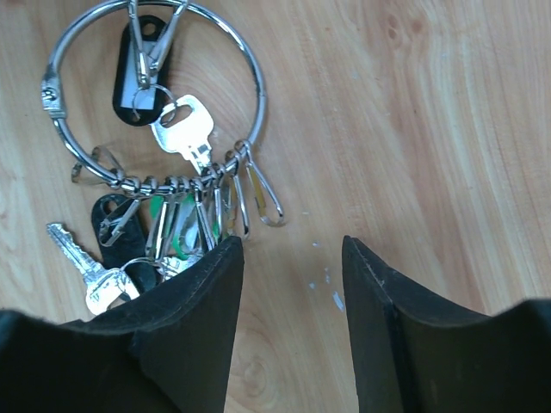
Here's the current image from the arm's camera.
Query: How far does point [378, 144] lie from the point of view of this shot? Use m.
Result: Point [378, 144] sits about 0.160 m away.
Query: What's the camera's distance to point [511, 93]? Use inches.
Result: Maybe 6.2 in.
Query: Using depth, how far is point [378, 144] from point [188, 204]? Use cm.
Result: I get 8.7 cm.
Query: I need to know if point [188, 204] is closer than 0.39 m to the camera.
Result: Yes.
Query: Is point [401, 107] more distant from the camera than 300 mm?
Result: No.
